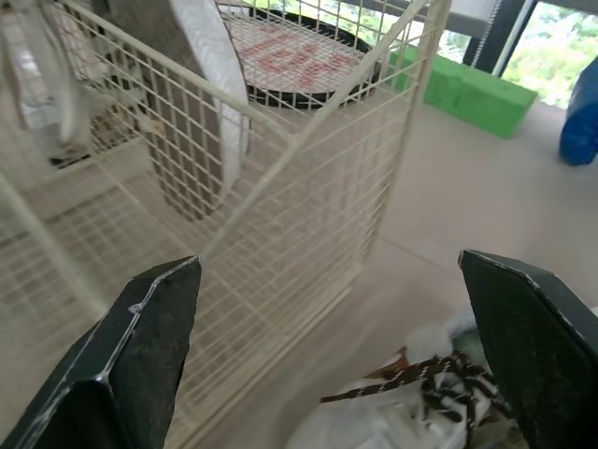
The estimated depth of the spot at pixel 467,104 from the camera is 44 centimetres.
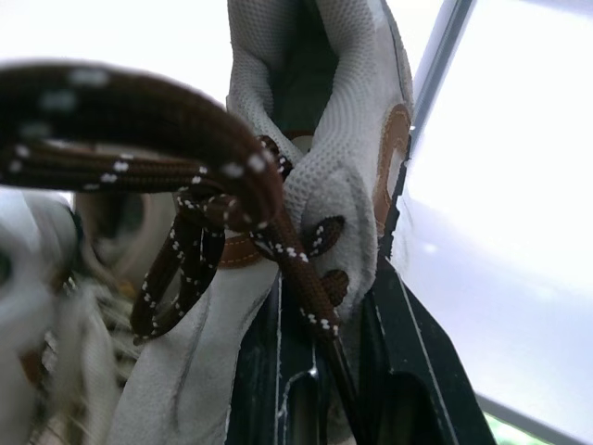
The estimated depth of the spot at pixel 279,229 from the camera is 6 centimetres.
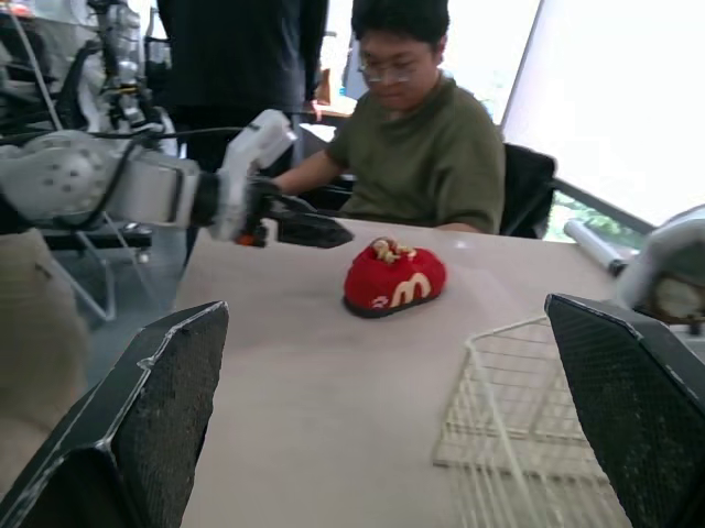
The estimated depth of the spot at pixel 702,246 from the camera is 18 centimetres.
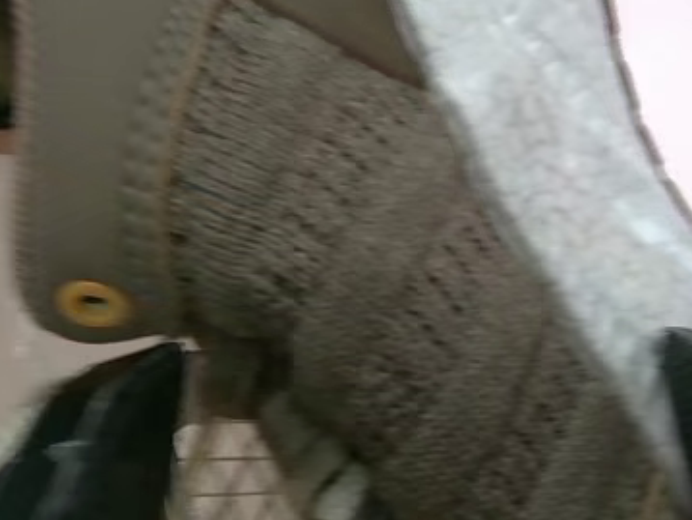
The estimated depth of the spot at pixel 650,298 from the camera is 11 centimetres.
